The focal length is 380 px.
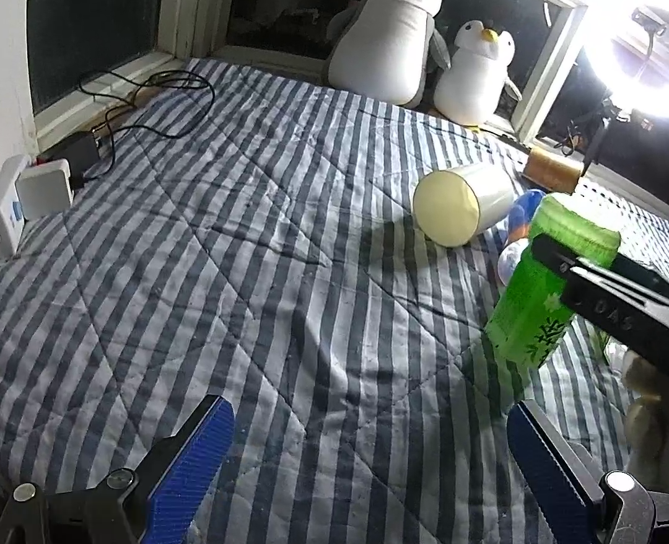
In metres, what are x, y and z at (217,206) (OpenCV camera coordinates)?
(-0.105, -0.058, 0.325)

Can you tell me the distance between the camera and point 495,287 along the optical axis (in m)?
0.33

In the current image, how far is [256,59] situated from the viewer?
0.66m

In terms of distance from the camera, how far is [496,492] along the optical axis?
195 millimetres

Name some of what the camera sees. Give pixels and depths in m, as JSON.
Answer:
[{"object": "striped bed", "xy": [221, 267], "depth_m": 0.281}]

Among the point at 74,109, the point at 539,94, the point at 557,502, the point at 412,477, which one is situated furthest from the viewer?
the point at 539,94

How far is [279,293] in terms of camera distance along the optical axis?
0.27 m

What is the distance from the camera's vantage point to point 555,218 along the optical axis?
20.5 cm

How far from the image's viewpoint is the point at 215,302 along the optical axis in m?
0.26

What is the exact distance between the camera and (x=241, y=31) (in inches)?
26.31

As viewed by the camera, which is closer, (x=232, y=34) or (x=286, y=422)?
(x=286, y=422)

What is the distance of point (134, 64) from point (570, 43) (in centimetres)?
79.4

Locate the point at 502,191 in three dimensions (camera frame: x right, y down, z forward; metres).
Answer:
(0.163, -0.081, 0.343)

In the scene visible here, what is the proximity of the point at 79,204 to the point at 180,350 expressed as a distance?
0.645ft

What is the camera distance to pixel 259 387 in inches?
8.73

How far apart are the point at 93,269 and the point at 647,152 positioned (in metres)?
1.06

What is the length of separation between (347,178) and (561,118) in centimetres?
56.4

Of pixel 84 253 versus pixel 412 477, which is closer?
pixel 412 477
